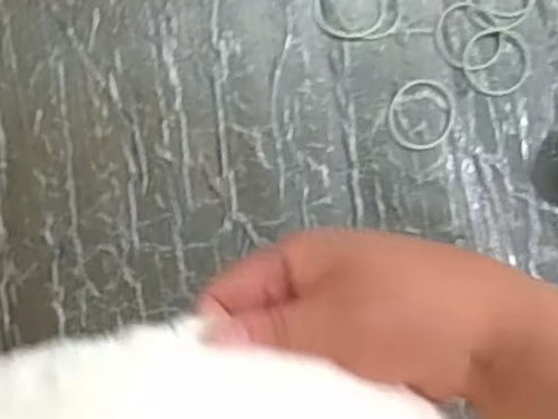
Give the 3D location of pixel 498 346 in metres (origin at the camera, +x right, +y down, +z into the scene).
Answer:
(0.077, 0.048, 0.279)

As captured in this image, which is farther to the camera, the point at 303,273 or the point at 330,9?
the point at 330,9

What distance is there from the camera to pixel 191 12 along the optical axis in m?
0.463

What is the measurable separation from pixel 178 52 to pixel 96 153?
0.075 metres

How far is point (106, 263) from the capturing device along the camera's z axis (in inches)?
17.30

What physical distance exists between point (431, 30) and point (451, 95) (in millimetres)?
40

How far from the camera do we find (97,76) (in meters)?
0.451

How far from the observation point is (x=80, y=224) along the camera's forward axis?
0.440 meters

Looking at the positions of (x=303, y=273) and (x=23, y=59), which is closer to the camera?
(x=303, y=273)

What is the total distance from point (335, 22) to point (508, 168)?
0.440 ft

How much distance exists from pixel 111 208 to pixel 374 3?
197 mm

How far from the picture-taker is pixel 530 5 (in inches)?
19.32

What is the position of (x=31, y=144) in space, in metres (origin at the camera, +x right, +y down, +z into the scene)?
(-0.138, -0.036, 0.441)

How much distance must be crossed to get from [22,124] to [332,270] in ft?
0.782

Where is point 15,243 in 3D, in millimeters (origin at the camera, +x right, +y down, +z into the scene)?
(-146, 19, 433)

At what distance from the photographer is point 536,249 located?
47.4 centimetres

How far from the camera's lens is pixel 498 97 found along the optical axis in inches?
18.96

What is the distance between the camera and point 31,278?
431 millimetres

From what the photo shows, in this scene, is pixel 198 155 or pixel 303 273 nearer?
pixel 303 273

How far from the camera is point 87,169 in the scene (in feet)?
1.458

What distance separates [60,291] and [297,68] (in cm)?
18.7
